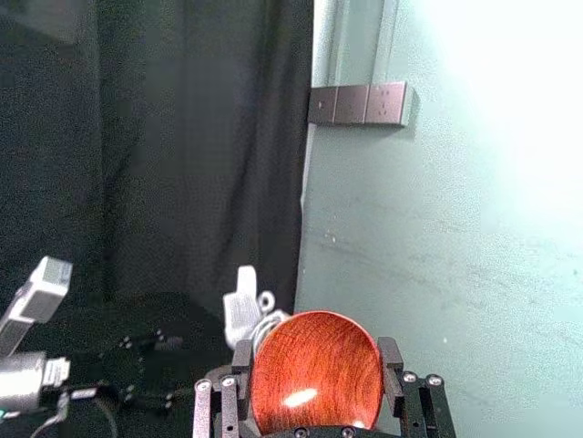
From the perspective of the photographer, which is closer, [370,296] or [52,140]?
[52,140]

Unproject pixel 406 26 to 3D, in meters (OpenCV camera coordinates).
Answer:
(0.247, -0.411, 0.758)

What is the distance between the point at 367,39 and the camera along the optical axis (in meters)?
0.825

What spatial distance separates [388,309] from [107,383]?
61.8 centimetres

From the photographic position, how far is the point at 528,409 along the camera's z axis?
25.43 inches

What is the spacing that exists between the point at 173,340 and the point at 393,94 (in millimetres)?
624

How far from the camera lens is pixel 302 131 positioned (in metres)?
0.927

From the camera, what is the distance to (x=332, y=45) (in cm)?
88.3

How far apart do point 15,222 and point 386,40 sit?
0.842 m

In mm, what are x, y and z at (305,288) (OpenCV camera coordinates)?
(41, 193, 1008)

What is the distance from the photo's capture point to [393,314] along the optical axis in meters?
0.825

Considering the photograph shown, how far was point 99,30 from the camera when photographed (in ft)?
2.190

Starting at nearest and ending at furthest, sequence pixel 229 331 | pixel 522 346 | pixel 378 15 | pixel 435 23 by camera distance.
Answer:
pixel 229 331
pixel 522 346
pixel 435 23
pixel 378 15

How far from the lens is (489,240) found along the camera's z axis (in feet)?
2.219

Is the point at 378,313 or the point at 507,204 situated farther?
the point at 378,313

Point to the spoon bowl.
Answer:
(317,380)

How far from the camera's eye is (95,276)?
780 mm

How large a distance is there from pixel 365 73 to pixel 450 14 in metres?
0.204
